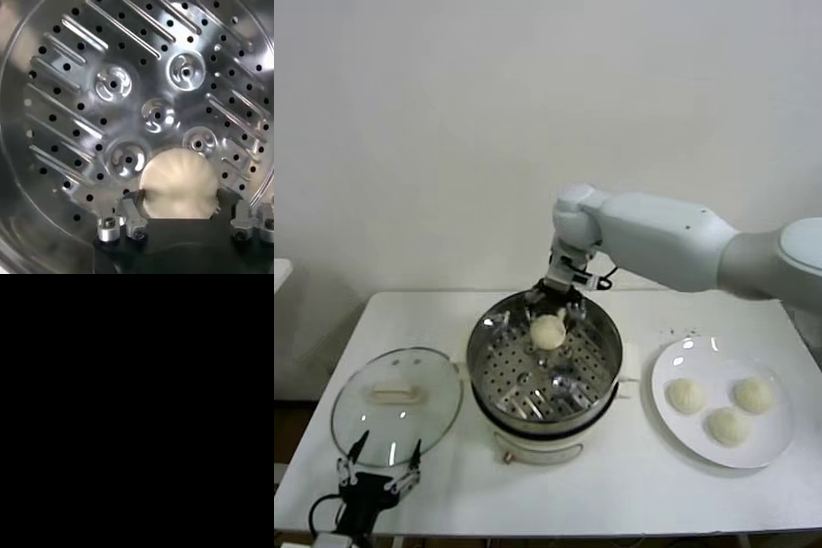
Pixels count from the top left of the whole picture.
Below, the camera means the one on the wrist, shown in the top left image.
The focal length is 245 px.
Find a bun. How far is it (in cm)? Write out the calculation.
Pixel: (177, 183)
Endpoints: (139, 183), (218, 183)
Size in pixels = 218 - 139 = 79 px
Actual size ≈ 7.7 cm
Distance from the camera = focal length × actual size / size in pixels = 245 × 7.7 / 79 = 23.9 cm
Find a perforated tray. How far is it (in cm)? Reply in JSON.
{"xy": [152, 82], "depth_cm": 23.4}
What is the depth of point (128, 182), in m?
0.245
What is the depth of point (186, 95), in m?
0.241
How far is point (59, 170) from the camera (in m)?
0.221
